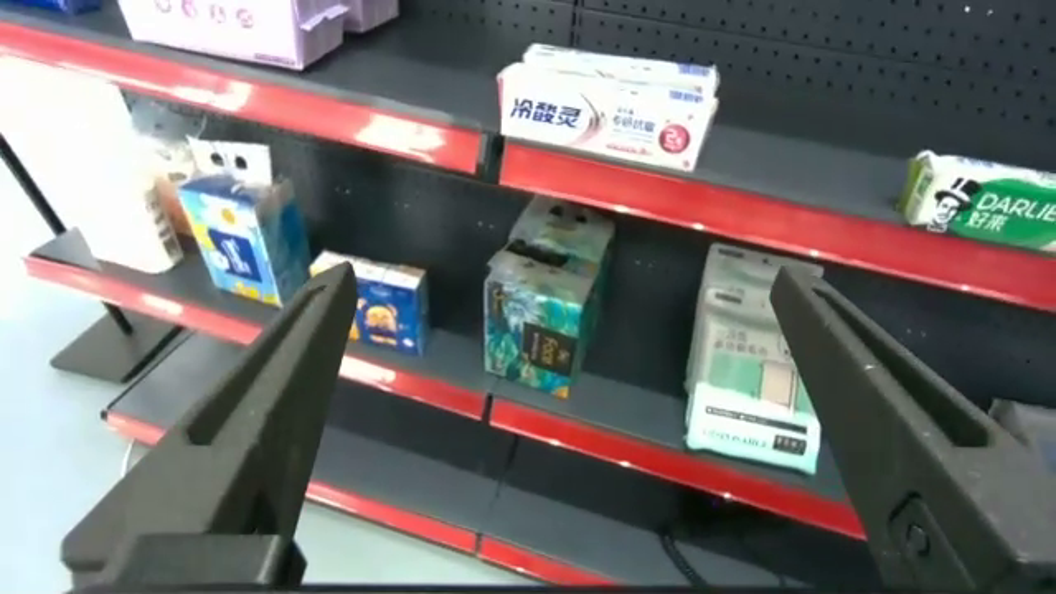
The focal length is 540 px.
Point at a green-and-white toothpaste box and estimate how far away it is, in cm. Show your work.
Location: (974, 198)
Endpoints: (975, 237), (989, 161)
Size in the image = √((989 − 975)² + (237 − 161)²) = 77 px
Real size ≈ 6.1 cm
Depth = focal length × real size / size in the image = 540 × 6.1 / 77 = 42.8 cm
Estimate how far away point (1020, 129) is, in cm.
64.1
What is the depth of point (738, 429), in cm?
73.5
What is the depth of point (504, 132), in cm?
52.5
